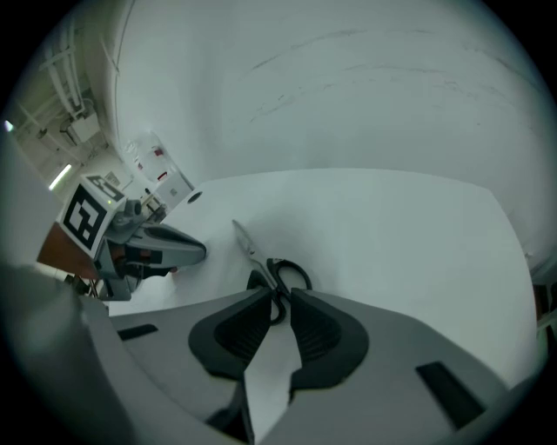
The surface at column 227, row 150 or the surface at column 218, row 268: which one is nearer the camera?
the surface at column 218, row 268
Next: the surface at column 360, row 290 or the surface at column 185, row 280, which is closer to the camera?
the surface at column 360, row 290
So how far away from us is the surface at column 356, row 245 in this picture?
13.1 cm
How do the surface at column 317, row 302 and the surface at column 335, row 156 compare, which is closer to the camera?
the surface at column 317, row 302
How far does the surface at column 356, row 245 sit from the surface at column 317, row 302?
8.3 cm
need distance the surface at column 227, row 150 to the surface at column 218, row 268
63.7 cm
